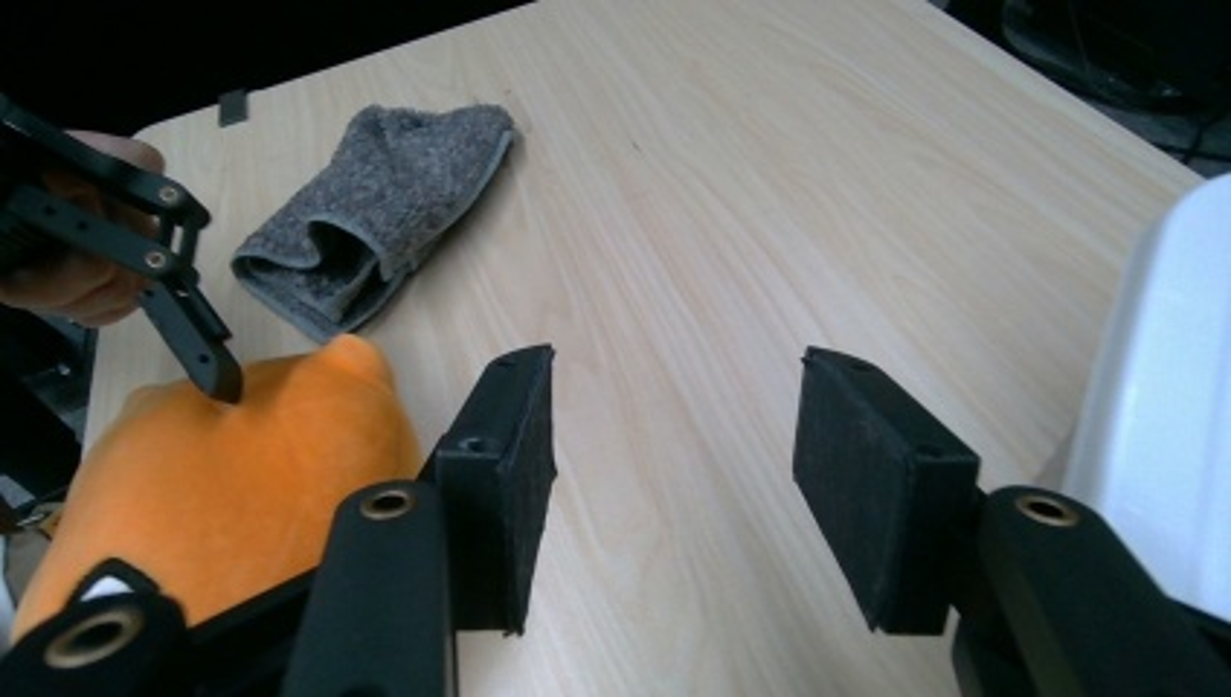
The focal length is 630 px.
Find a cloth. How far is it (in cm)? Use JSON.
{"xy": [315, 239], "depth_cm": 33.3}
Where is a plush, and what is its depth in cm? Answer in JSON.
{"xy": [210, 483], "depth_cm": 18.6}
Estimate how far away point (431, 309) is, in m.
0.350
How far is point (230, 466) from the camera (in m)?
0.191
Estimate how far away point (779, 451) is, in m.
0.277
